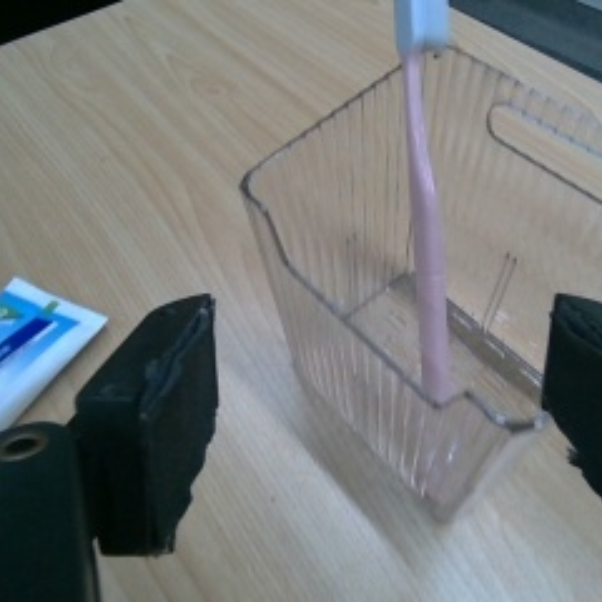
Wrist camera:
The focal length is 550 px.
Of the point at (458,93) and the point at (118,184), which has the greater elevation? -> the point at (458,93)
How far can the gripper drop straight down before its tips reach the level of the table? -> about 12.2 centimetres
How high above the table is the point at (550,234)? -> about 7.1 centimetres
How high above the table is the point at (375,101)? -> about 10.7 centimetres
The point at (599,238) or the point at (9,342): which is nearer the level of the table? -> the point at (9,342)
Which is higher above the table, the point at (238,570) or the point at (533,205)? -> the point at (533,205)
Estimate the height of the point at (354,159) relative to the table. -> about 8.8 centimetres
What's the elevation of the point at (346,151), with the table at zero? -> about 9.4 centimetres
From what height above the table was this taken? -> about 21.8 centimetres
